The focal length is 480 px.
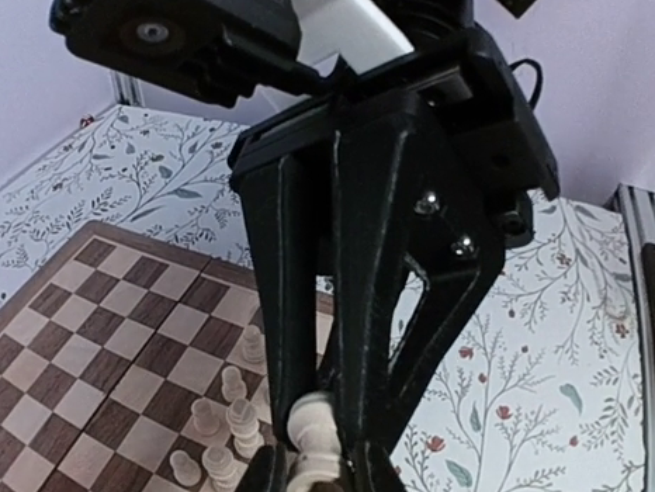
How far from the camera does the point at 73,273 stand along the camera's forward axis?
14.51 inches

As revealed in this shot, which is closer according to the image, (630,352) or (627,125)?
(630,352)

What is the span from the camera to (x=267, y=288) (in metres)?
0.13

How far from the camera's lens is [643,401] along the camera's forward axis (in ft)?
1.01

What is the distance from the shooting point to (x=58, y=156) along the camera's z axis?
0.55 metres

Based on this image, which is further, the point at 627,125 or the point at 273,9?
the point at 627,125

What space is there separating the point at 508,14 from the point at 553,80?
0.300ft

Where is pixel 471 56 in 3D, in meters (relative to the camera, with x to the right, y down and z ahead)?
(0.037, -0.048, 0.112)

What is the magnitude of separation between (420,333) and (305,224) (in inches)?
1.73

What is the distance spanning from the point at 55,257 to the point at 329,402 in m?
0.37

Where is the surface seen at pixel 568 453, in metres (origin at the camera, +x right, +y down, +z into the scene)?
(0.167, 0.145, 0.284)

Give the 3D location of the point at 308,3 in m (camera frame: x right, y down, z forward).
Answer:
(-0.005, -0.064, 0.115)

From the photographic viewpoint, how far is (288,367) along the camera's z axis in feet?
0.38

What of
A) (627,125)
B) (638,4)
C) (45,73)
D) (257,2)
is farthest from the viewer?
(45,73)

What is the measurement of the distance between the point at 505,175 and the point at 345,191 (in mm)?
51

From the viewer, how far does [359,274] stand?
4.27 inches

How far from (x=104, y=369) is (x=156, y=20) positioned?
280 millimetres

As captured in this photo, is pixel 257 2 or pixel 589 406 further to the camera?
pixel 589 406

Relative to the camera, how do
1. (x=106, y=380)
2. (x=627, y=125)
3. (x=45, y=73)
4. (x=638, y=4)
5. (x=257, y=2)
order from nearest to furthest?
(x=257, y=2), (x=106, y=380), (x=638, y=4), (x=627, y=125), (x=45, y=73)

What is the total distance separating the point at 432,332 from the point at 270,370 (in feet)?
0.15

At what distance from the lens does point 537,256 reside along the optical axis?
0.43 m

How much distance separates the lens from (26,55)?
50.7cm

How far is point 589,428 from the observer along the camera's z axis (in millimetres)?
297
